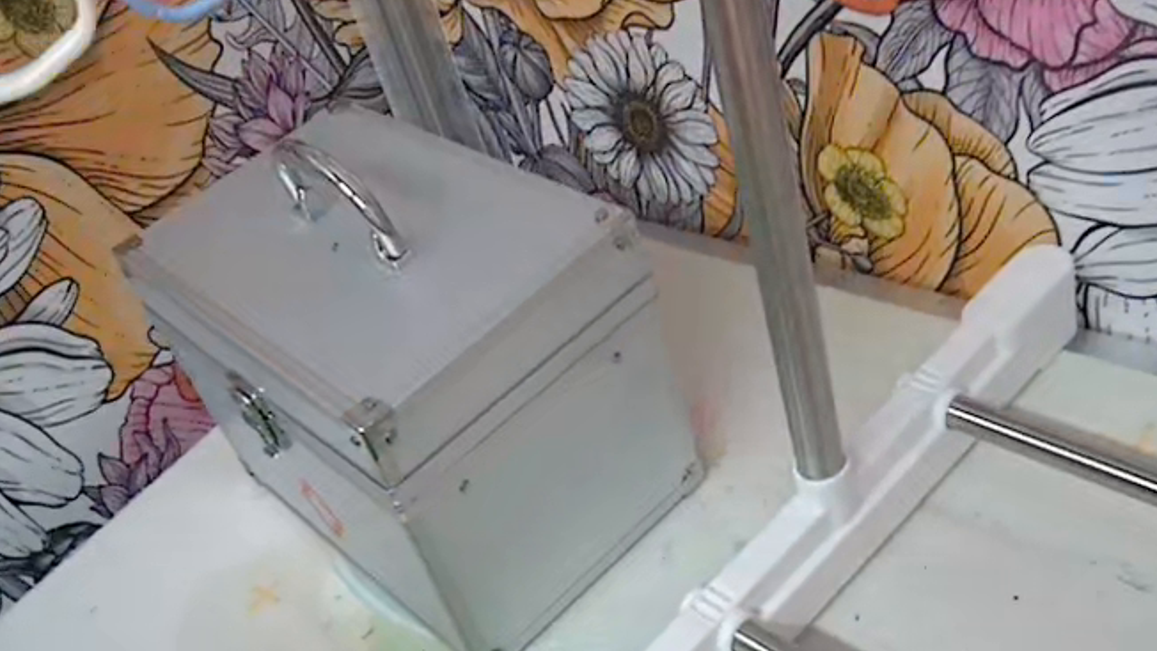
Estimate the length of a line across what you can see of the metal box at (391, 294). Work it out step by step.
Actual span ~ 27.6 cm
Opposite edges: (259, 157), (631, 543)
Apparent span = sqrt((631 - 259)**2 + (543 - 157)**2) = 536 px
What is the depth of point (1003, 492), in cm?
58.2
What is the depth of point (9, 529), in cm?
75.0
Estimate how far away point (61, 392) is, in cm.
75.1
